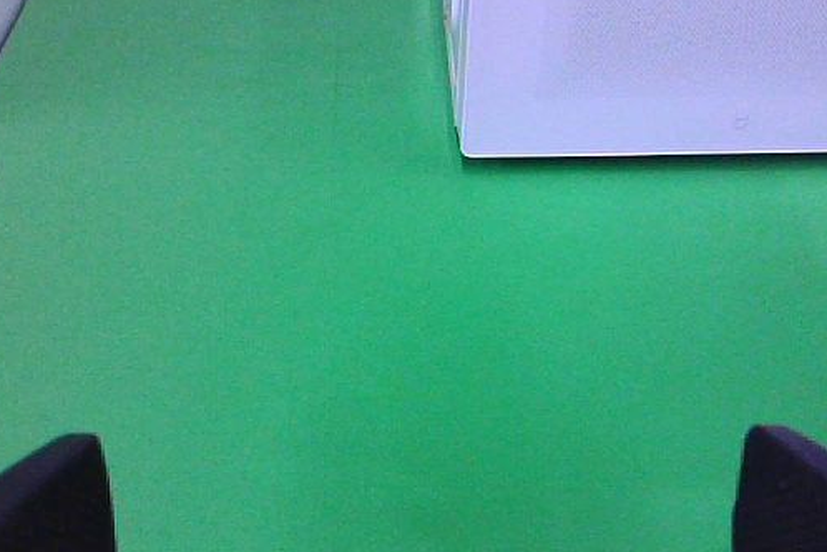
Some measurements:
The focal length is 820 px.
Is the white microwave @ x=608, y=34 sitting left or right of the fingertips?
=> right
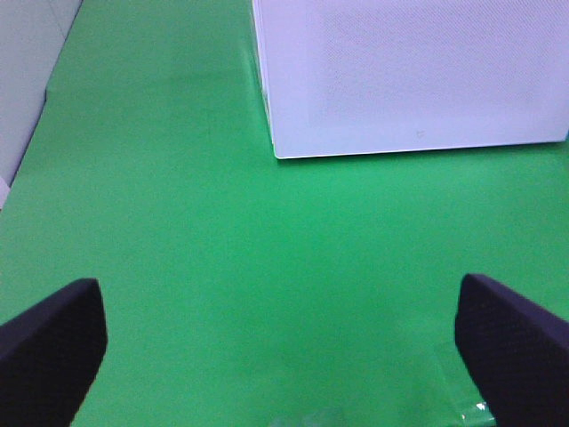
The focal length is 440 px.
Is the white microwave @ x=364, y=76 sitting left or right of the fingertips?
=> right
